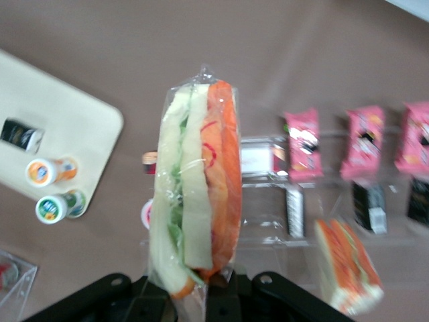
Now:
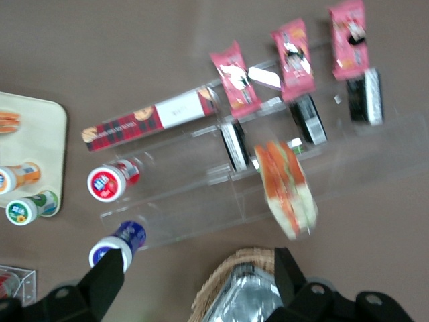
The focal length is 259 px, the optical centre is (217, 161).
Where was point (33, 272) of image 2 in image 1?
[35, 268]
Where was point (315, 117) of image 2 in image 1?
[379, 208]
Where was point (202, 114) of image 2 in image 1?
[270, 171]
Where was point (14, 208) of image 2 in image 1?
[46, 204]
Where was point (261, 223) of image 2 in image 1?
hidden
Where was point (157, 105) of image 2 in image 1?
hidden
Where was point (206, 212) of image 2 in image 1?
hidden
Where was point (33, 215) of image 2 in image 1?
[62, 215]
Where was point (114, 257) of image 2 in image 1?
on the gripper
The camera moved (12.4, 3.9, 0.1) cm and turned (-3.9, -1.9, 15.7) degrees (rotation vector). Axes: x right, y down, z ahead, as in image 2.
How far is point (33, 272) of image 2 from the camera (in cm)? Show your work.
In image 1: (35, 268)
Lens distortion: small
Without the rotation = (35, 268) rotated by (3.9, 1.9, -15.7) degrees = (84, 288)
Shift in x = 84 − 33 = 51 px
Pixels from centre = 84 − 217 = -133 px
Depth = (focal length × move right − pixels from centre × move ahead) / shift = (259 × 12.4 − (-133) × 0.1) / 51 = (3211.6 − (-13.3)) / 51 = 3224.9 / 51 = 63.2 cm
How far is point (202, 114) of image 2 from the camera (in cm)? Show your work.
In image 1: (270, 171)
Lens distortion: small
Without the rotation = (270, 171) rotated by (3.9, 1.9, -15.7) degrees = (277, 138)
Shift in x = 277 − 202 = 75 px
Pixels from centre = 277 − 217 = 60 px
Depth = (focal length × move right − pixels from centre × move ahead) / shift = (259 × 12.4 − 60 × 0.1) / 75 = (3211.6 − 6) / 75 = 3205.6 / 75 = 42.7 cm
